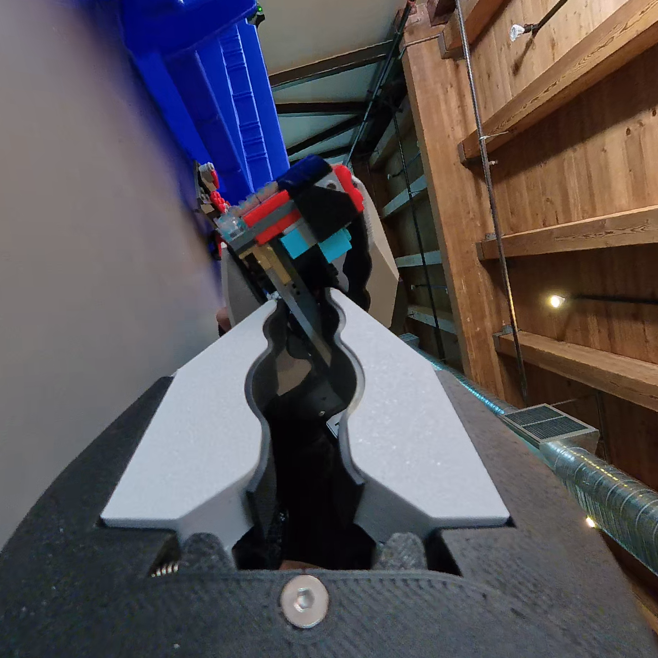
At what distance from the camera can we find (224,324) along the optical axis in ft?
0.957

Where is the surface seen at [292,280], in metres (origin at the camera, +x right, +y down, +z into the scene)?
(-0.014, -0.017, 0.136)

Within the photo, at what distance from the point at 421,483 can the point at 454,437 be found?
0.014 meters

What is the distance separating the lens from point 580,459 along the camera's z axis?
3029 millimetres

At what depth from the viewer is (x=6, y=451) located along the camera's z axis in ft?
0.315

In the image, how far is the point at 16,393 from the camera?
104 millimetres

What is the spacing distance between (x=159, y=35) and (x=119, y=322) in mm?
241

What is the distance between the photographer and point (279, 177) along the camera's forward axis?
13.0 cm

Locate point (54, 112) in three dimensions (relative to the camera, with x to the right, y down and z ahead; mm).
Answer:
(-119, -94, 163)

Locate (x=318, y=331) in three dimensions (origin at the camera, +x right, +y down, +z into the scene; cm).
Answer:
(-0.5, 0.1, 14.2)

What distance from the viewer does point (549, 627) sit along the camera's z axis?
5.2cm

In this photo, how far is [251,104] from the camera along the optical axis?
0.502 m

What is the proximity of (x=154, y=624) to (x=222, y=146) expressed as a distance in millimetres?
404

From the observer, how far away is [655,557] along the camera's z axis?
237.8cm

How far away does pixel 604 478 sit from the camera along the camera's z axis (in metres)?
2.822
